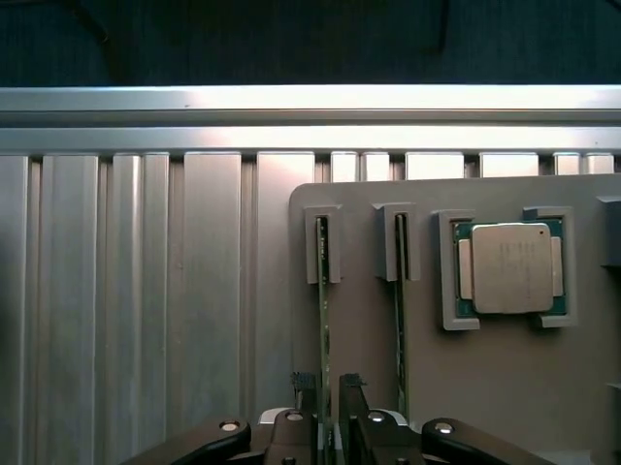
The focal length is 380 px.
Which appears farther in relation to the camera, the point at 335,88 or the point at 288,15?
the point at 288,15

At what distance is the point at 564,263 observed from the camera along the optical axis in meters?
0.18

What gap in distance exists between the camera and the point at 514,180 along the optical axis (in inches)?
7.77

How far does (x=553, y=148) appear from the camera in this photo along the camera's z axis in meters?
0.20

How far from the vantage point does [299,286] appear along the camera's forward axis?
7.90 inches

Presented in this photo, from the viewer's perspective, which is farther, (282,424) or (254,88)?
(254,88)

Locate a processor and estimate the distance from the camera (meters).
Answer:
(509,270), 0.181 meters

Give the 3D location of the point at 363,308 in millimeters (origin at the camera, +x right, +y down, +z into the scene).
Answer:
(27, 37, 196)

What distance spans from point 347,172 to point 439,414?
0.13m

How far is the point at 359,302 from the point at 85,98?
0.611ft

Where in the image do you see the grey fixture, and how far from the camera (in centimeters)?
(369, 359), 19.5 centimeters

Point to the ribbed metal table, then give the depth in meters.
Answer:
(147, 292), 0.207 meters

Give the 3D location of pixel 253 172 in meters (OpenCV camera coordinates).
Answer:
(-0.031, -0.035, 0.210)

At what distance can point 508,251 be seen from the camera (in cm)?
18.1

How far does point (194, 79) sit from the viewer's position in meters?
1.08

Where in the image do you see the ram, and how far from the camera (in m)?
[322, 310], 0.176 m

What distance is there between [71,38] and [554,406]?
4.510ft

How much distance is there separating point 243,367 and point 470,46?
1.18 metres

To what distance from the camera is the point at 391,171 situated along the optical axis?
20.9 centimetres

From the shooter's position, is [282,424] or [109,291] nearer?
[282,424]

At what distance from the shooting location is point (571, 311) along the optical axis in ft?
0.60
